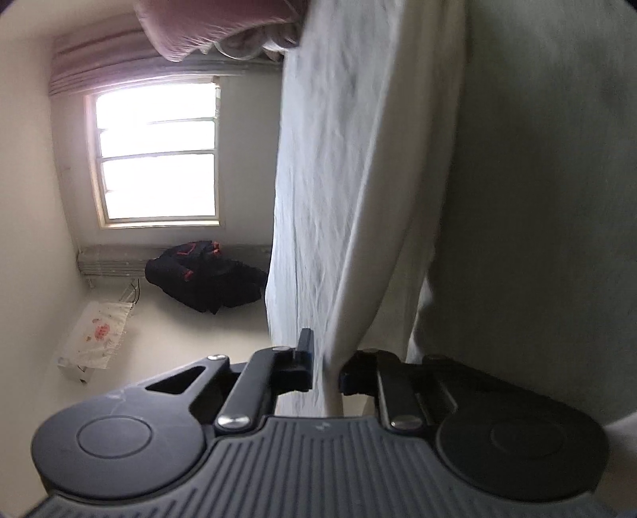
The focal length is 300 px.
The surface at (408, 369) lies at roughly 0.08m from the camera.
The surface at (169, 101) lies at roughly 2.01m from the camera.
The surface at (132, 355) lies at roughly 2.04m from the camera.
The surface at (237, 135) lies at roughly 2.17m from the camera.
The surface at (149, 50) lies at roughly 1.51m from the camera.
